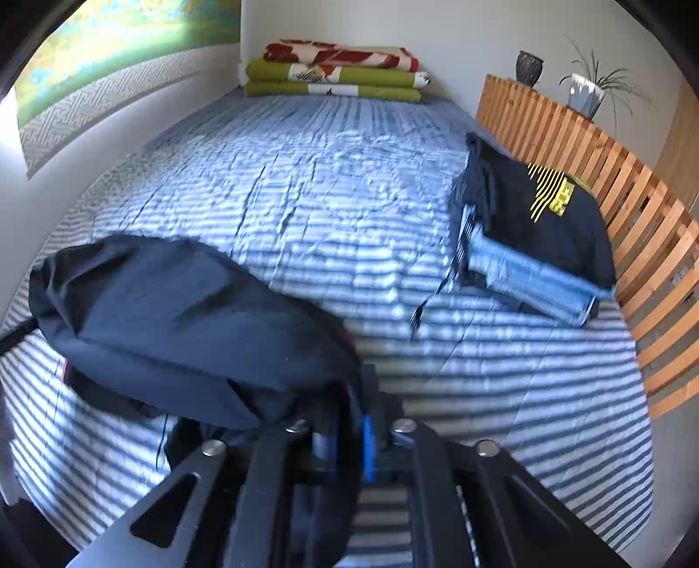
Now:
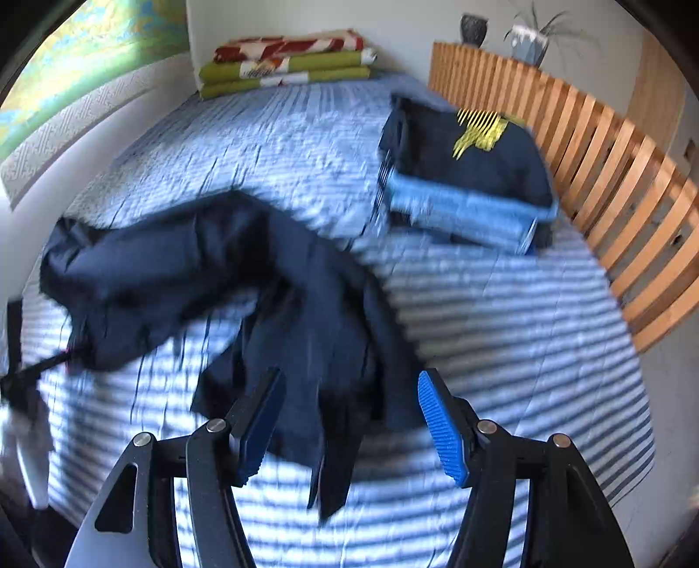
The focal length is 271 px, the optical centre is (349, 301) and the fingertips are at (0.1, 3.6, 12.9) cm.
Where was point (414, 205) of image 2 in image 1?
[493, 269]
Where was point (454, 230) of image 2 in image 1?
[524, 299]
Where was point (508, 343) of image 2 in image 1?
[557, 415]
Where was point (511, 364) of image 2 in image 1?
[557, 435]
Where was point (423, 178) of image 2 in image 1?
[507, 243]
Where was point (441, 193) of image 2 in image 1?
[519, 261]
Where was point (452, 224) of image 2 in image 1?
[523, 293]
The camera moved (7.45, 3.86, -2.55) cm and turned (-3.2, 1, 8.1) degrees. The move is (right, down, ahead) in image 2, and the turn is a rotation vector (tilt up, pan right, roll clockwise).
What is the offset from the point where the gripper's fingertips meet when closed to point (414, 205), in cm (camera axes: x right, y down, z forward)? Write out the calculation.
In image 1: (493, 269)
Lens distortion: too large to triangulate
Depth ≈ 30.9 cm
Right of the camera ≈ 8.0 cm
Down from the camera ≈ -11.8 cm
From the fingertips = (right, down, depth) − fingertips = (8.0, -11.8, 30.9) − (0.1, 3.6, 12.9) = (7.9, -15.4, 18.0) cm
If I closed now, would that point be between the fingertips? no
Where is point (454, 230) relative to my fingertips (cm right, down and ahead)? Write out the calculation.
In image 1: (524, 299)
Lens distortion: too large to triangulate
Depth ≈ 31.5 cm
Right of the camera ≈ 13.3 cm
Down from the camera ≈ -9.0 cm
From the fingertips = (right, down, depth) − fingertips = (13.3, -9.0, 31.5) − (0.1, 3.6, 12.9) = (13.2, -12.6, 18.6) cm
If I closed now, would that point be between the fingertips? no
